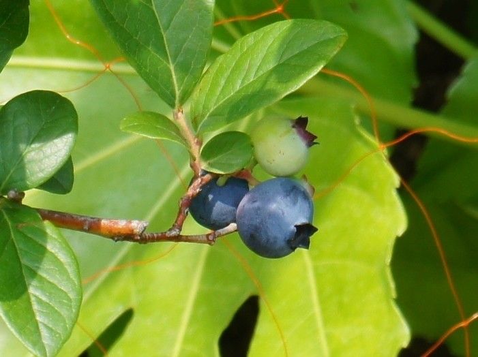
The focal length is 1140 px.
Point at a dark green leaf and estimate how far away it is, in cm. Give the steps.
Location: (263, 70)
Endpoints: (191, 114), (335, 25)
Size in pixels = √((335 - 191)² + (114 - 25)²) = 169 px
Physical size ≈ 2.8 cm
Depth = focal length · physical size / size in pixels = 1140 · 2.8 / 169 = 18.9 cm
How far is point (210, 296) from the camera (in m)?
0.265
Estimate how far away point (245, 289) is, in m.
0.265
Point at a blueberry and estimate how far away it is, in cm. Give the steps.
Location: (276, 217)
Endpoints: (251, 249), (301, 184)
Size in pixels = √((301 - 251)² + (249 - 184)²) = 82 px
Physical size ≈ 1.2 cm
Depth = focal length · physical size / size in pixels = 1140 · 1.2 / 82 = 16.7 cm
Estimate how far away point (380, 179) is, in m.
0.250
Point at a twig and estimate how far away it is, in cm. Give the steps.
Location: (138, 225)
Endpoints: (43, 219), (235, 224)
Size in pixels = √((235 - 43)² + (224 - 219)²) = 192 px
Physical size ≈ 3.0 cm
Depth = focal length · physical size / size in pixels = 1140 · 3.0 / 192 = 17.8 cm
